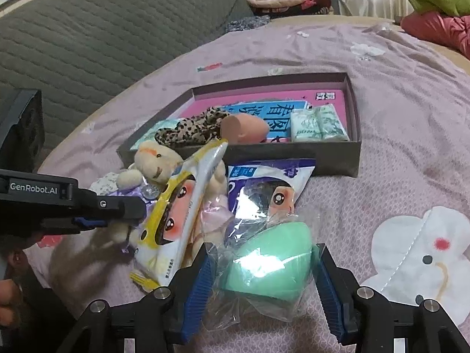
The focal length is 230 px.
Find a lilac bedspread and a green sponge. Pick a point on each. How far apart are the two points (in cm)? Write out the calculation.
Lilac bedspread: at (455, 209), depth: about 14.8 cm
Green sponge: at (270, 265), depth: about 10.0 cm
Gap across the image: about 16.2 cm
Depth gap = 14.8 - 10.0 = 4.8 cm
Distance = sqrt(gap across the image^2 + depth gap^2) = sqrt(16.2^2 + 4.8^2) = 16.9 cm
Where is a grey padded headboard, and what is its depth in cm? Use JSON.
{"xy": [132, 27], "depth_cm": 64.0}
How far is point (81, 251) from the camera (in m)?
0.196
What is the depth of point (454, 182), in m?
0.173
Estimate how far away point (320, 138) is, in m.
0.203
